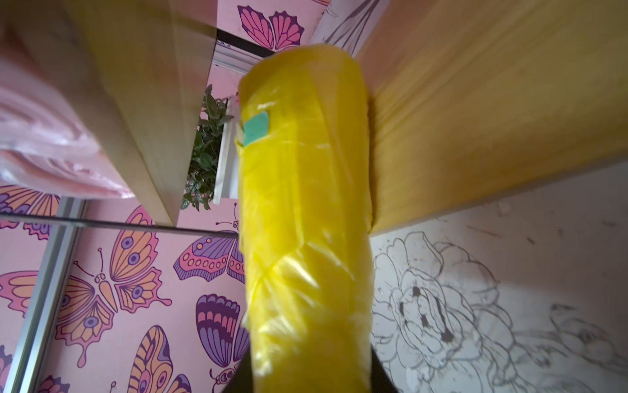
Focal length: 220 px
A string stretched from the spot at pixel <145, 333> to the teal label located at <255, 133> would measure 0.536 meters.
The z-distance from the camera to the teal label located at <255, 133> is 0.079 meters.
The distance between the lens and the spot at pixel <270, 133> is 0.077 meters.
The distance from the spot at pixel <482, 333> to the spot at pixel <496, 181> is 0.075 meters.
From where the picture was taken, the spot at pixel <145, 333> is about 0.429 meters away.
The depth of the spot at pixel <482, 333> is 0.116 meters.
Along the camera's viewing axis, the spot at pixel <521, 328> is 0.102 meters out.
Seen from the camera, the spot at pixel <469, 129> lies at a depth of 0.126 meters.
